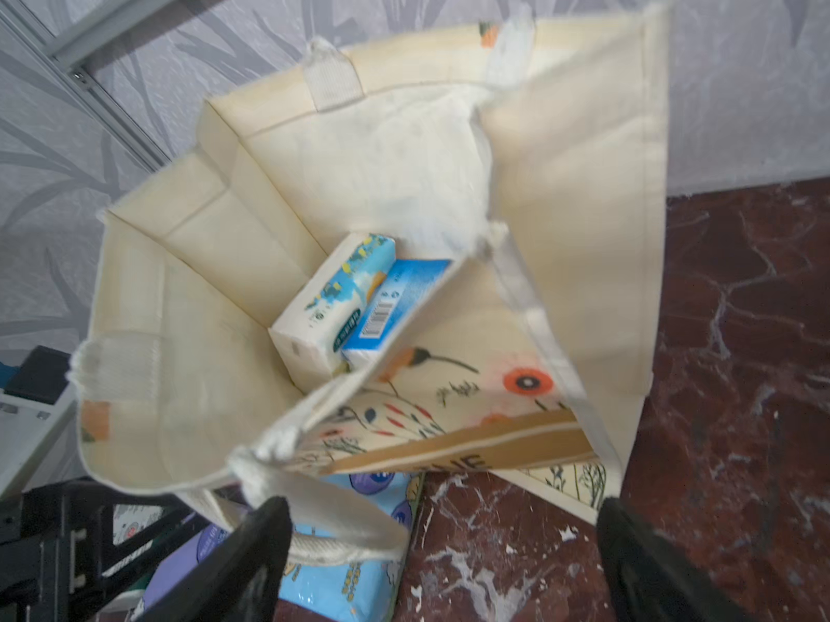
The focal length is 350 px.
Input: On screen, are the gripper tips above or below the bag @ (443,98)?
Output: The gripper tips appear below the bag @ (443,98) in the photo.
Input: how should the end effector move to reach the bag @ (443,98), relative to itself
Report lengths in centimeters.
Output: 0.0 centimeters right, 10.4 centimeters up and 21.9 centimeters forward to get there.
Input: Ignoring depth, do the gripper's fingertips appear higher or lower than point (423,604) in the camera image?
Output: In the camera image, the gripper's fingertips appear higher than point (423,604).
